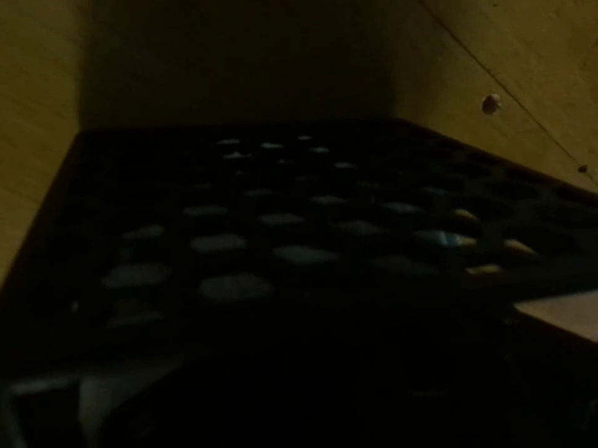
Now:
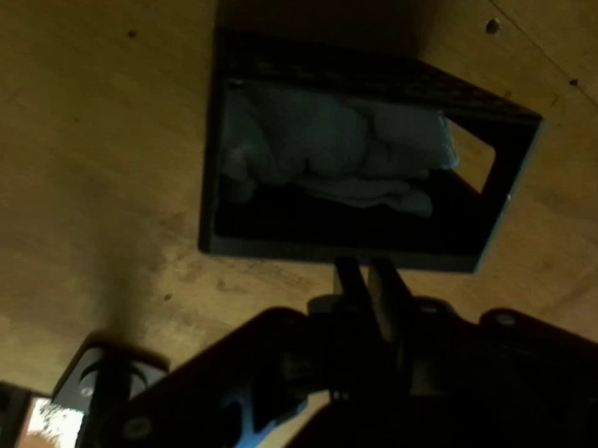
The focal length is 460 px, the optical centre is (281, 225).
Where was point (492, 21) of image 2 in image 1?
[489, 97]
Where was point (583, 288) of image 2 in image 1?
hidden
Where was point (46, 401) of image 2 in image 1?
out of view
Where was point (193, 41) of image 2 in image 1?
[56, 137]
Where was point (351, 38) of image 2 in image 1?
[305, 125]
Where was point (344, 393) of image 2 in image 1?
on the gripper
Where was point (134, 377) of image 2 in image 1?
out of view
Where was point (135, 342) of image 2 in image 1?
out of view
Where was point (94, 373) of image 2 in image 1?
out of view
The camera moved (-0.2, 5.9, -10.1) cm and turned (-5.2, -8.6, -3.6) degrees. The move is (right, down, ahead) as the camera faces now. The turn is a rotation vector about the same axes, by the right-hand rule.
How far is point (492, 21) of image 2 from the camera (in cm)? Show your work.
Same point in image 1: (489, 97)
Lens distortion: small
Corrected for the turn = (489, 97) rotated by (5.2, 8.6, 3.6) degrees = (598, 54)
Disparity in x = 598 - 492 = 106 px
Pixels from centre = 598 - 281 = 317 px
Depth = (focal length * move right - pixels from centre * move ahead) / disparity = (460 * (-0.2) - 317 * (-10.1)) / 106 = (-92 - (-3201.7)) / 106 = 3109.7 / 106 = 29.3 cm
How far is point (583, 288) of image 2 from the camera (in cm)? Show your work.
Same point in image 1: hidden, so can't triangulate
Estimated depth ~ 42.6 cm
